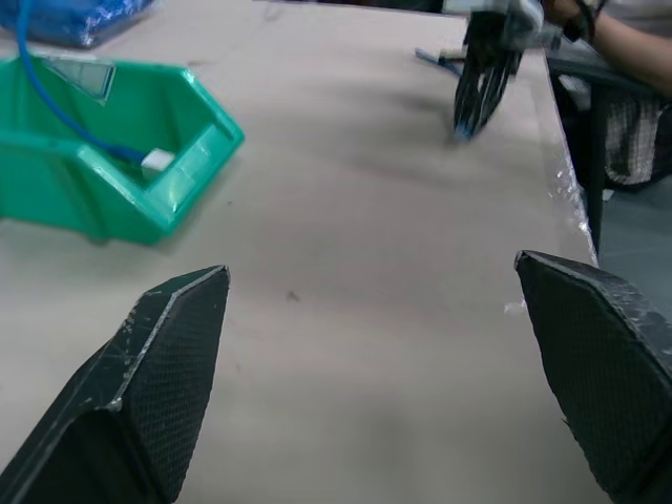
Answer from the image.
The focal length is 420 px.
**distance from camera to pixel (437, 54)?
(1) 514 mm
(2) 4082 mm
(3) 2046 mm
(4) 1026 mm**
1

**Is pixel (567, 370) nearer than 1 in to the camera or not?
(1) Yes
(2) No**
2

